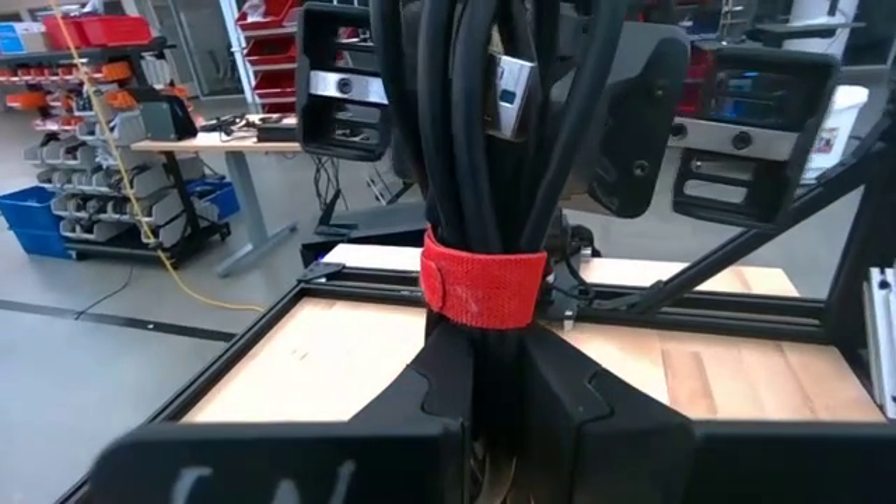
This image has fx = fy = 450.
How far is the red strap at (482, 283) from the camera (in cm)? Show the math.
True size ~ 2.5 cm
Edges: (420, 271), (538, 295)
Size in the image = sqrt((538 - 420)**2 + (295 - 271)**2) = 120 px
Distance from the camera = focal length * true size / size in the image = 450 * 2.5 / 120 = 9.4 cm
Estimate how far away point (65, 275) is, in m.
2.905
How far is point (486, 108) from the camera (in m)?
0.086
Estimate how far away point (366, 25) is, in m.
0.169
